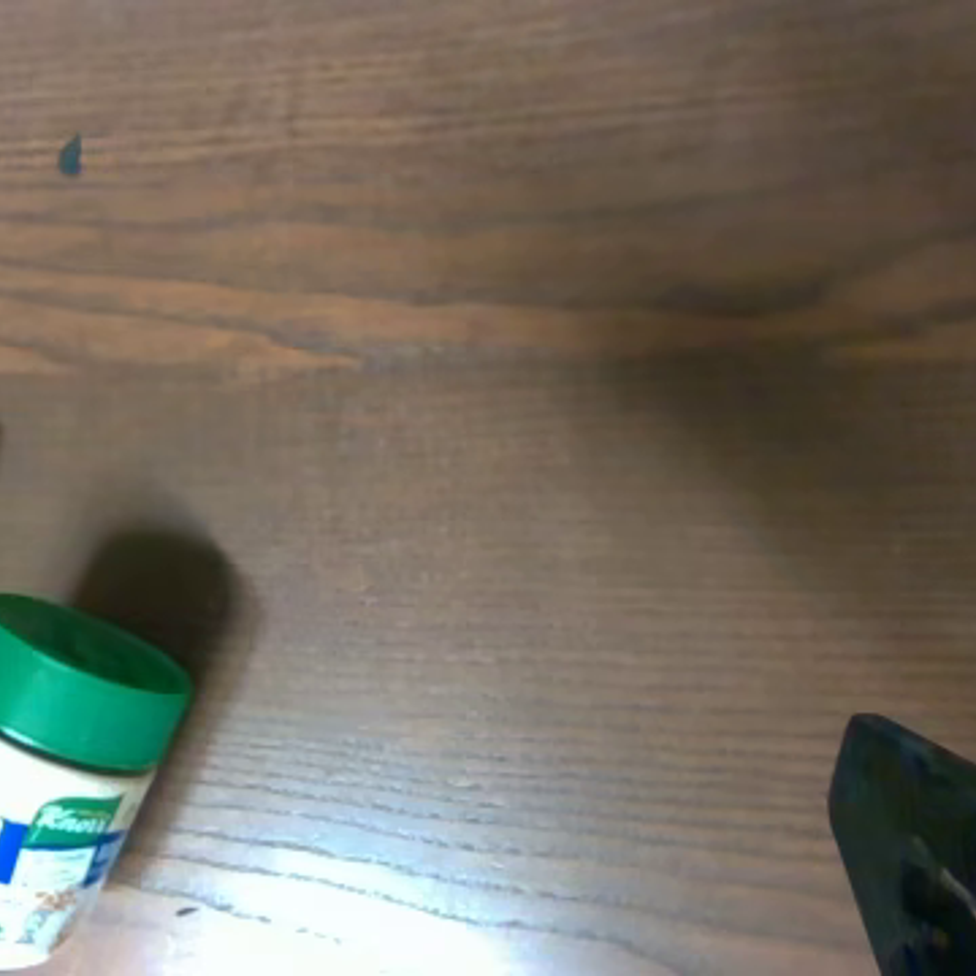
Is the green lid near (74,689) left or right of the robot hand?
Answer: Left, that's it.
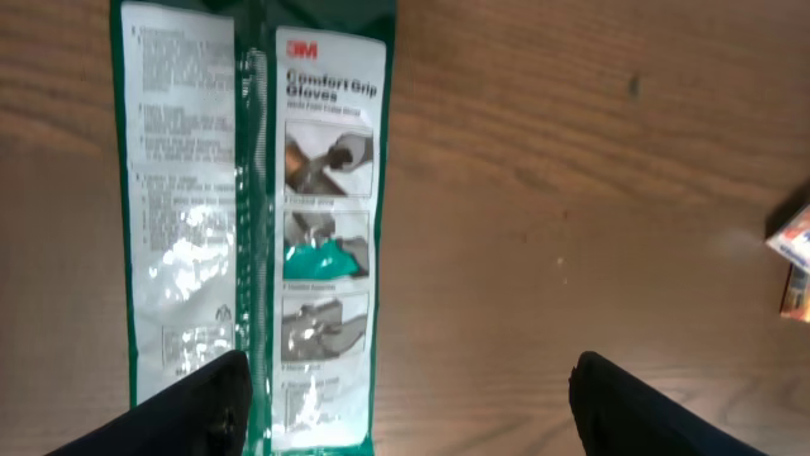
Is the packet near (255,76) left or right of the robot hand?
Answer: Left, that's it.
